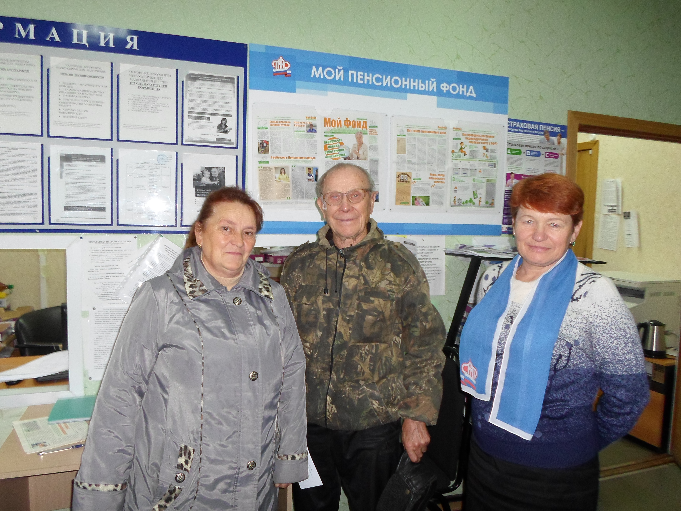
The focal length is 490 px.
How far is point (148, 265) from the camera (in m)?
1.999
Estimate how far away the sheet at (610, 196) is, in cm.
413.3
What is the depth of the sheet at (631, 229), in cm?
395.3
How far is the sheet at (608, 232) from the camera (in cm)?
416.0
